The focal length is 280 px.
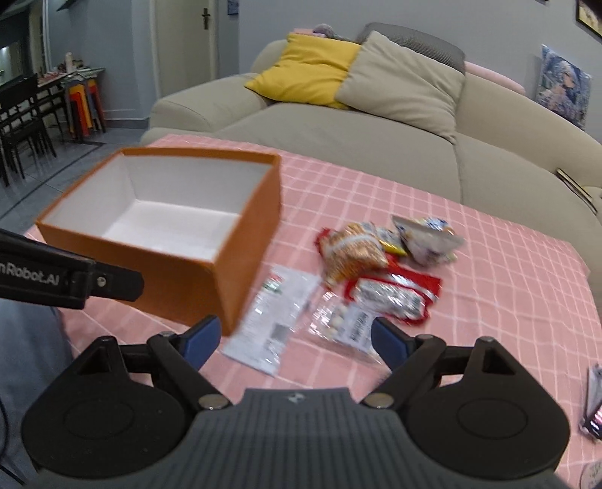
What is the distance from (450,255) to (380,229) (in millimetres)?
119

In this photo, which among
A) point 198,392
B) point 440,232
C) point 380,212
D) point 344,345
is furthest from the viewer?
point 380,212

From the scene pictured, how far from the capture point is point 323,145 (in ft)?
2.227

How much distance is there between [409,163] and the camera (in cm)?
64.7

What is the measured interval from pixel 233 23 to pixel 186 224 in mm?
2749

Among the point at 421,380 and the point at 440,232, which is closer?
the point at 421,380

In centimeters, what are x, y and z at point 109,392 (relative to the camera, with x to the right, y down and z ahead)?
(-4.6, 3.4, 5.2)

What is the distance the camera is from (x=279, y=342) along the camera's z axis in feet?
0.928

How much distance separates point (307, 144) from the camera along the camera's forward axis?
684mm

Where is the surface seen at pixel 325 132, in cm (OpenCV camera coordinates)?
(7.7, -34.0, 73.3)

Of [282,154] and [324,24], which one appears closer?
[282,154]

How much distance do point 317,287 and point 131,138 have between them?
86.17 inches

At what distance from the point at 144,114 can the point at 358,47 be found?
1.863 m

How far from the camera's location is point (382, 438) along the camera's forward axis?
0.044m

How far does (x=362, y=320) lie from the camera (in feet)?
0.981

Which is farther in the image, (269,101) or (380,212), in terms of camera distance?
(269,101)

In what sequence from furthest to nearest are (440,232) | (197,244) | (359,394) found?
(197,244), (440,232), (359,394)

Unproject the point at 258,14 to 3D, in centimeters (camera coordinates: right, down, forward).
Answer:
(-22.4, -135.5, 114.9)

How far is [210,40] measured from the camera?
7.085 ft

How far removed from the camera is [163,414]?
0.160 feet

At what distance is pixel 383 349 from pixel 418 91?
1.011 m

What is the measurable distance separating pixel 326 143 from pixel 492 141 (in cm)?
80.1

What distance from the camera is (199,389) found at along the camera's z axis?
2.39 inches
